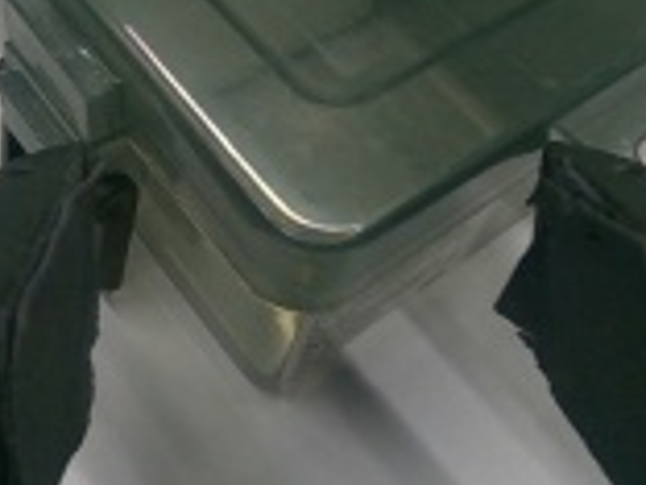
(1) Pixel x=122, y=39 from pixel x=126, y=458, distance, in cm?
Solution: 5.6
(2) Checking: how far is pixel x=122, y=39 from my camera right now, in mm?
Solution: 97
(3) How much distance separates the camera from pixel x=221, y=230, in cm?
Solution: 9.7
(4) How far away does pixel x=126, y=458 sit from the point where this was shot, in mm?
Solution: 120
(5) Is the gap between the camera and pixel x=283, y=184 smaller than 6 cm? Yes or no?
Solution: no
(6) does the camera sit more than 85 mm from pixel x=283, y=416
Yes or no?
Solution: yes
